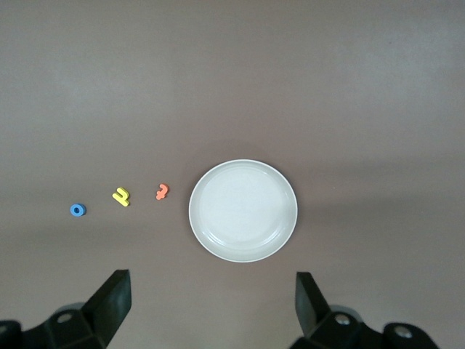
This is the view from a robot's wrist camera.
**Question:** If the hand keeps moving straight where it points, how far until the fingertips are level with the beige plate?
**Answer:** 14 in

